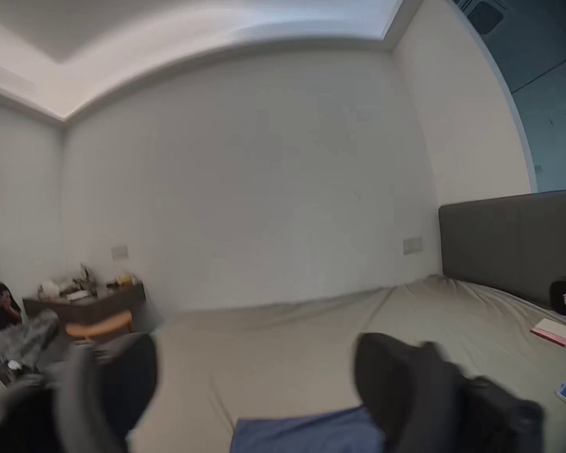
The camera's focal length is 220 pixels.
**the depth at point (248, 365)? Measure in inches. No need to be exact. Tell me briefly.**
The range from the camera to point (248, 365) is 29 in.

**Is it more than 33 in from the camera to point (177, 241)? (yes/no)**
yes

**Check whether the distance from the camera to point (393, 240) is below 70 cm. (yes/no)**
no

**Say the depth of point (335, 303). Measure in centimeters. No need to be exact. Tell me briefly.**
Relative to the camera, point (335, 303) sits at a depth of 129 cm.

